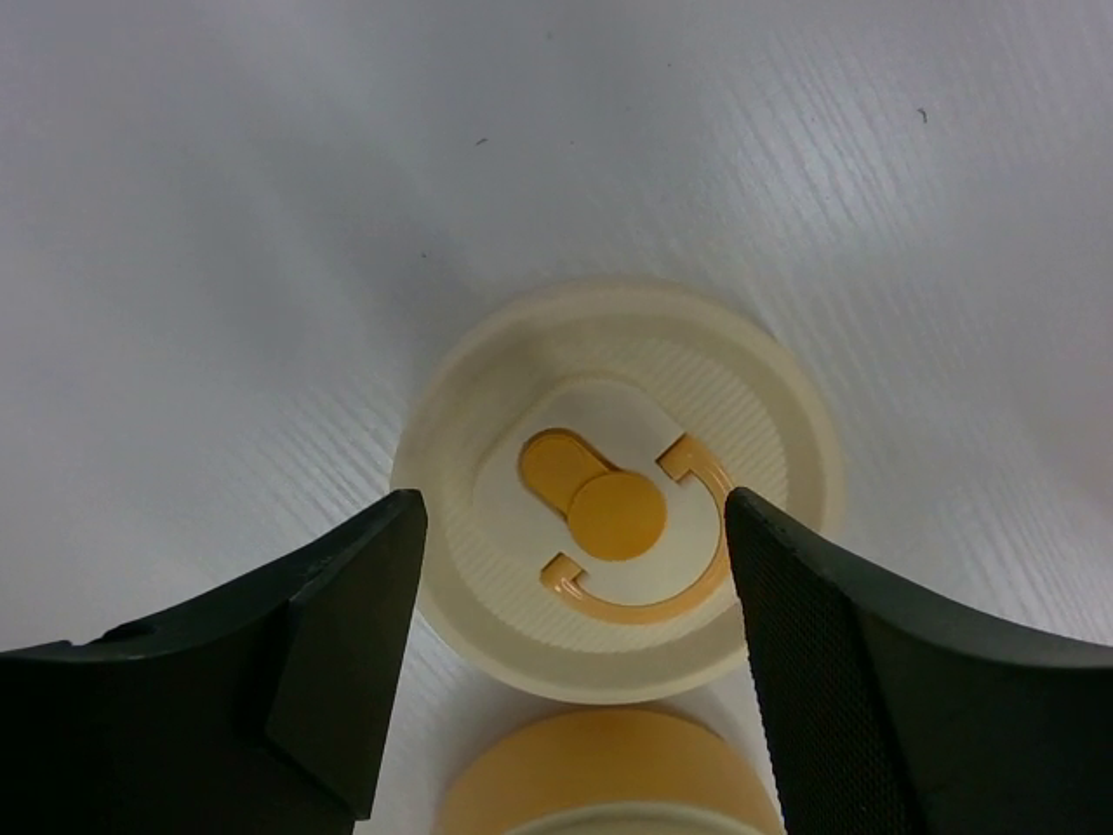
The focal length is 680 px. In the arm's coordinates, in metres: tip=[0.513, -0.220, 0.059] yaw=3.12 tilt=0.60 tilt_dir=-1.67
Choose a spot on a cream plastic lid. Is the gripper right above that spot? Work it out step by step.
Cream plastic lid: pixel (673, 400)
Spot straight below the gripper: (566, 475)
Error right in the image ≈ 0.027 m
Error up in the image ≈ 0.018 m
Image right, in the arm's axes = (cos(yaw), sin(yaw)) = (cos(3.12), sin(3.12)) = (-1.000, 0.022)
Image up, in the arm's axes = (-sin(yaw), cos(yaw)) = (-0.022, -1.000)
Move = error right · image right + error up · image up = 0.027 · (-1.000, 0.022) + 0.018 · (-0.022, -1.000) = (-0.027, -0.017) m
Target = tip + move = (0.513, -0.220) + (-0.027, -0.017) = (0.486, -0.237) m
Distance to move = √((-0.027)² + (-0.017)²) = 0.032 m
Lined up (within 0.02 m)? 0.032 ≥ 0.02, so no
